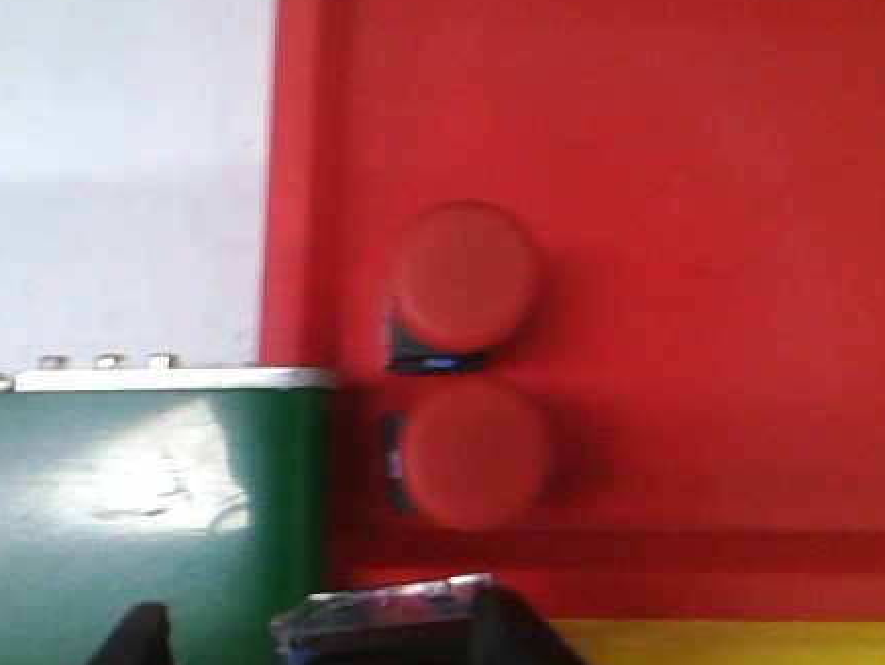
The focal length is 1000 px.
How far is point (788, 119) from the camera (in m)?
0.32
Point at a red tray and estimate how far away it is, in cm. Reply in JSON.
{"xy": [720, 135], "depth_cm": 32.3}
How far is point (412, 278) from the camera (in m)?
0.24
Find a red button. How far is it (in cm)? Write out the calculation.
Position in the image: (463, 262)
Opposite edges: (464, 202), (464, 351)
Span in the image = 351 − 202 = 149 px
Actual span ≈ 3.6 cm
Depth = focal length × actual span / span in the image = 1000 × 3.6 / 149 = 24.2 cm
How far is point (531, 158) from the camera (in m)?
0.32
